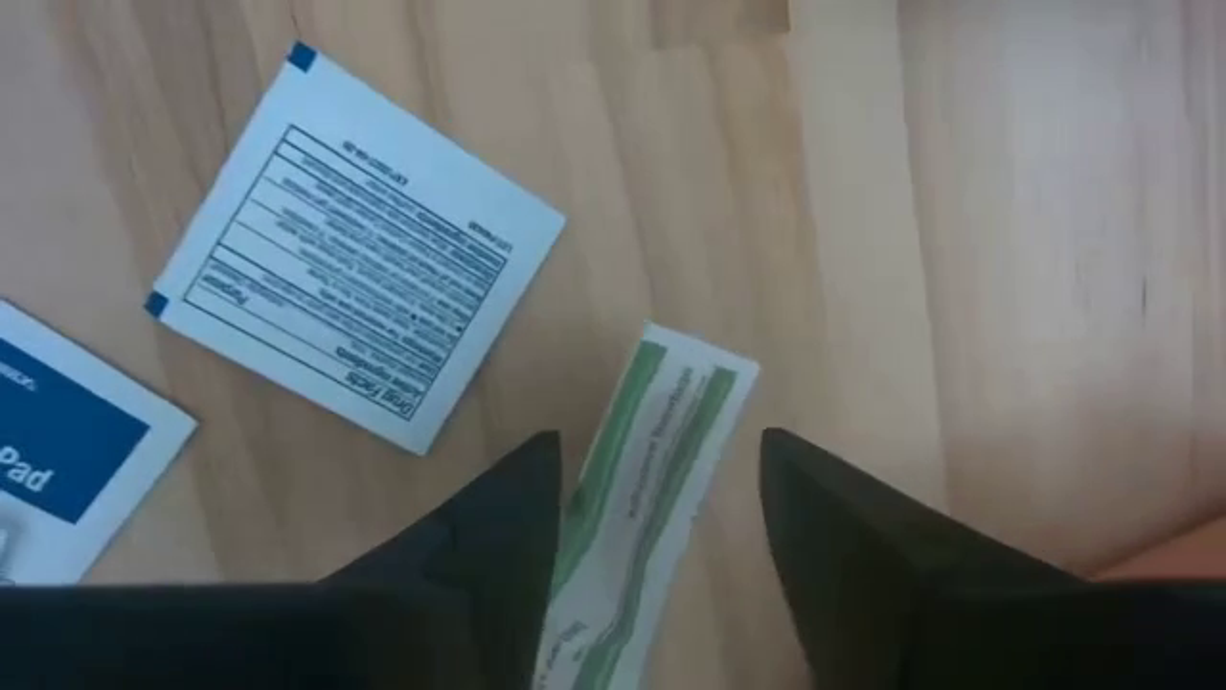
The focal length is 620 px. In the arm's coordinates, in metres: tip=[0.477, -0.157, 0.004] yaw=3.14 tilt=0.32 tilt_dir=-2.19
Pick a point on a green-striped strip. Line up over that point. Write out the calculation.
Green-striped strip: pixel (648, 470)
Where the gripper would land: (662, 448)
Offset right in the image ≈ -0.003 m
Offset up in the image ≈ -0.004 m
Image right, in the arm's axes = (cos(yaw), sin(yaw)) = (cos(3.14), sin(3.14)) = (-1.000, 0.002)
Image up, in the arm's axes = (-sin(yaw), cos(yaw)) = (-0.002, -1.000)
Move = offset right * image right + offset up * image up = -0.003 * (-1.000, 0.002) + (-0.004) * (-0.002, -1.000) = (0.003, 0.004) m
New position = tip + move = (0.477, -0.157) + (0.003, 0.004) = (0.480, -0.153) m
Length of the move = sqrt(0.003^2 + 0.004^2) = 0.005 m
Lined up to begin with (within 0.02 m)? 0.005 < 0.02, so yes
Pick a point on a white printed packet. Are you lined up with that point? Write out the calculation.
White printed packet: pixel (355, 269)
Where the gripper would land: (662, 448)
Offset right in the image ≈ -0.052 m
Offset up in the image ≈ 0.032 m
Image right, in the arm's axes = (cos(yaw), sin(yaw)) = (cos(3.14), sin(3.14)) = (-1.000, 0.002)
Image up, in the arm's axes = (-sin(yaw), cos(yaw)) = (-0.002, -1.000)
Move = offset right * image right + offset up * image up = -0.052 * (-1.000, 0.002) + 0.032 * (-0.002, -1.000) = (0.052, -0.032) m
New position = tip + move = (0.477, -0.157) + (0.052, -0.032) = (0.529, -0.189) m
Length of the move = sqrt(0.052^2 + (-0.032)^2) = 0.061 m
Lined up (within 0.02 m)? 0.061 >= 0.02, so no
